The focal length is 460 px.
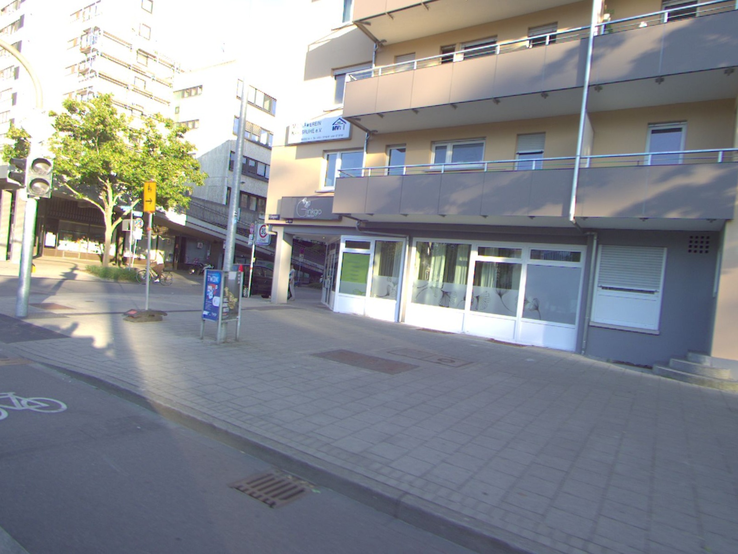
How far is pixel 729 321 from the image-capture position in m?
8.37

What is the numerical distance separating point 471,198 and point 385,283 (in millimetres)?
4413

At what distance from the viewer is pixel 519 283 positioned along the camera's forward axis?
499 inches

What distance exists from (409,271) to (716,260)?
761 cm

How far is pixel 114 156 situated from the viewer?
24670 millimetres

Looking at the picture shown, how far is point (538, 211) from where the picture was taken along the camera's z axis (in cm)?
1025

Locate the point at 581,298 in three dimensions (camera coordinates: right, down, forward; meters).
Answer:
(5.33, 0.52, 11.29)

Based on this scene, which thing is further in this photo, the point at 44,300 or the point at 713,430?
the point at 44,300

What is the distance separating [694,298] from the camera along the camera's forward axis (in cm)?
982

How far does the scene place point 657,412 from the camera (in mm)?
6104

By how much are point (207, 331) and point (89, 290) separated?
36.2 feet

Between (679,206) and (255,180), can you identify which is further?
(255,180)

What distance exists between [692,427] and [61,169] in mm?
27402

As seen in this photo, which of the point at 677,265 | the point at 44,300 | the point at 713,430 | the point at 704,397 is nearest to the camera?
the point at 713,430

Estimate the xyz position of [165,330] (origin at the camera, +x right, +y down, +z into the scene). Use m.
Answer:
(-4.11, 1.04, 9.24)

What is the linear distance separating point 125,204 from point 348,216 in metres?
23.4

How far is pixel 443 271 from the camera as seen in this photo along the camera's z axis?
13948mm

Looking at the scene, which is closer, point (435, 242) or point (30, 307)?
point (30, 307)

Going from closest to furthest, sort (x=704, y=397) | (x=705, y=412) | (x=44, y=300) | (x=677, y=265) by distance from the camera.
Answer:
(x=705, y=412) < (x=704, y=397) < (x=677, y=265) < (x=44, y=300)

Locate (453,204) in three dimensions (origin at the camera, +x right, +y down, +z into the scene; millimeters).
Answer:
(2135, -1748, 11462)

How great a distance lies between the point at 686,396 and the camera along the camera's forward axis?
7148 millimetres

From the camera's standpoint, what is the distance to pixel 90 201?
29.0 m

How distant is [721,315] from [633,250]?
2.55 m
